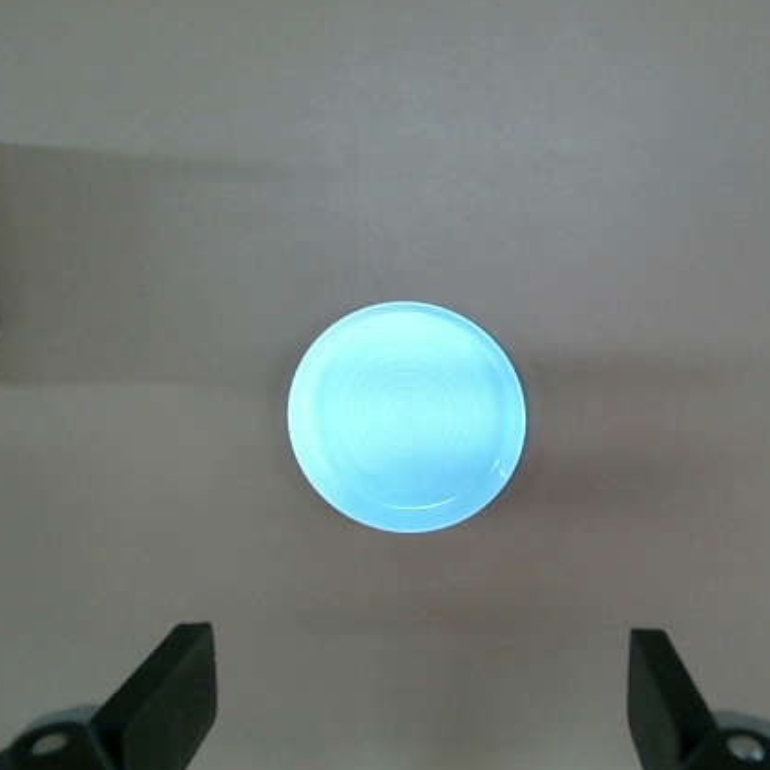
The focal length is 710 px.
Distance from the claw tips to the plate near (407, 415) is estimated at 407 millimetres.
